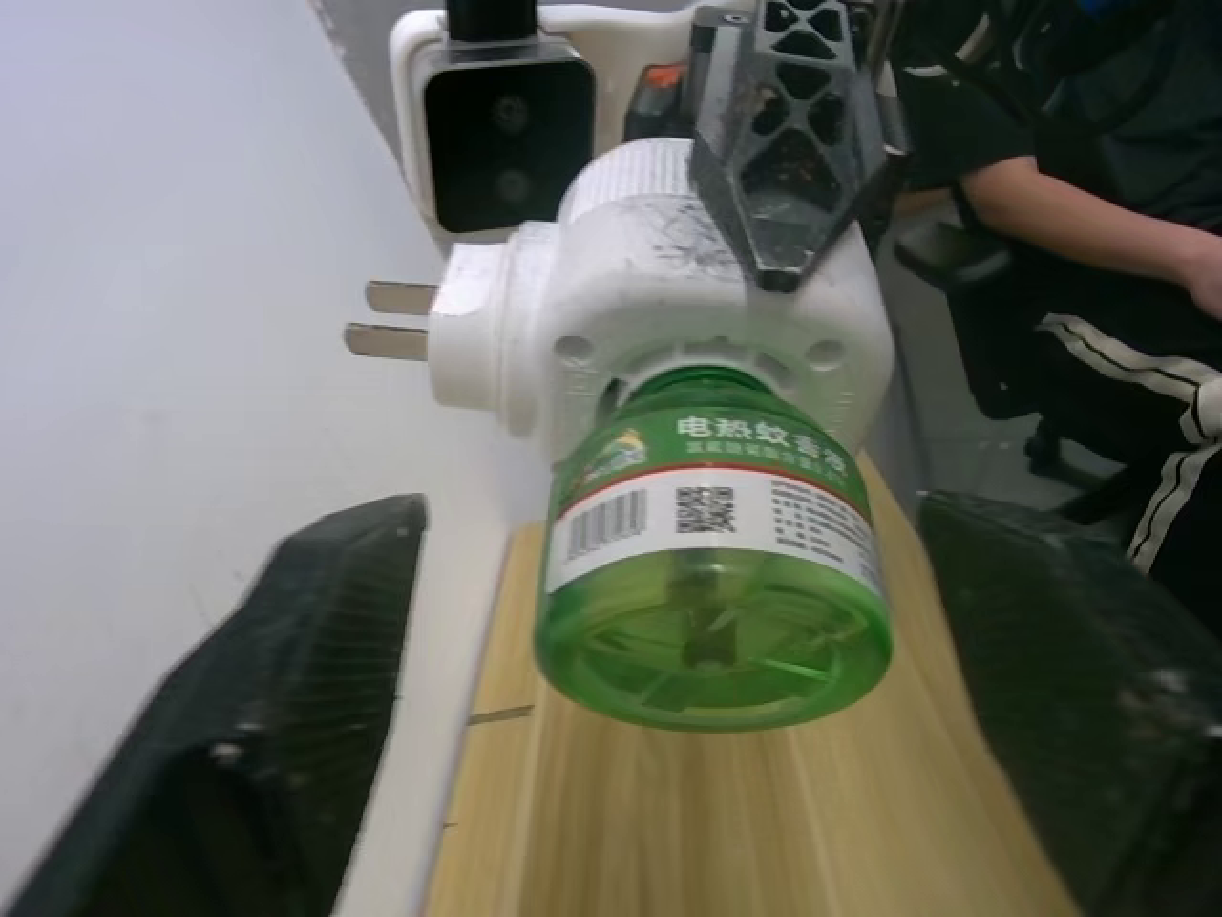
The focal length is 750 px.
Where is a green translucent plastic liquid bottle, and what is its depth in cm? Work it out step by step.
Location: (711, 591)
Opposite edges: (547, 550), (873, 550)
Span in the image = 873 - 547 = 326 px
Physical span: about 3.7 cm
Depth = focal length * physical span / span in the image = 750 * 3.7 / 326 = 8.5 cm
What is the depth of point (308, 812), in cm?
6.3
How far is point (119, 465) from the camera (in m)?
0.289
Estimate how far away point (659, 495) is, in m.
0.081
